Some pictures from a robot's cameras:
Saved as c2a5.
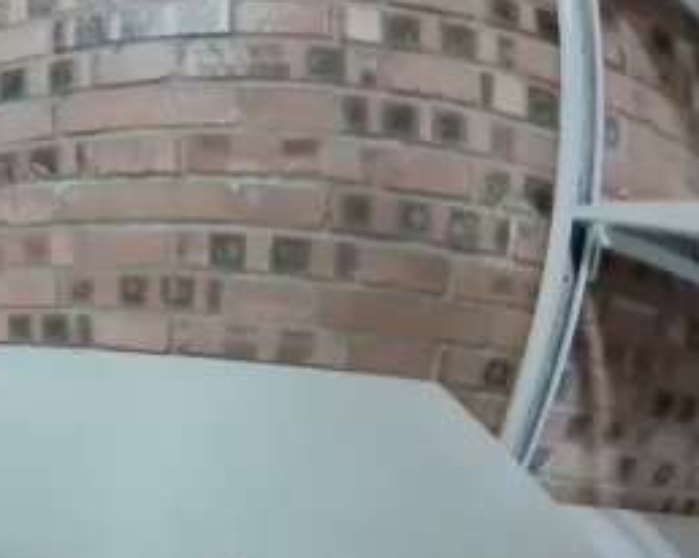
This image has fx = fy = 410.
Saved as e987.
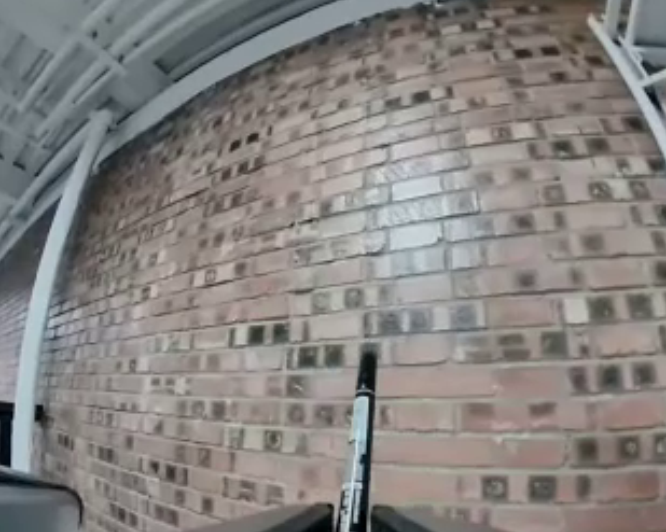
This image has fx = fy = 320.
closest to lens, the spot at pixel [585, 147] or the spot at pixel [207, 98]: the spot at pixel [585, 147]
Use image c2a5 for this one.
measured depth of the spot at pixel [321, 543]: 8 inches
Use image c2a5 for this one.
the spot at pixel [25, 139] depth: 18 inches
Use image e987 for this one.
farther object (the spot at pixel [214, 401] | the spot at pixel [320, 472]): the spot at pixel [214, 401]
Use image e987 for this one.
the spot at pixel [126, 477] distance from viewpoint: 30 inches
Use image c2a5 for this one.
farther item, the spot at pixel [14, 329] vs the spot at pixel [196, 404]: the spot at pixel [14, 329]
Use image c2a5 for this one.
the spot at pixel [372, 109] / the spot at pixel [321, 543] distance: 19 inches
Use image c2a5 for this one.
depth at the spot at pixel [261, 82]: 21 inches
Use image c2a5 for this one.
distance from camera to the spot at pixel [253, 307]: 21 inches
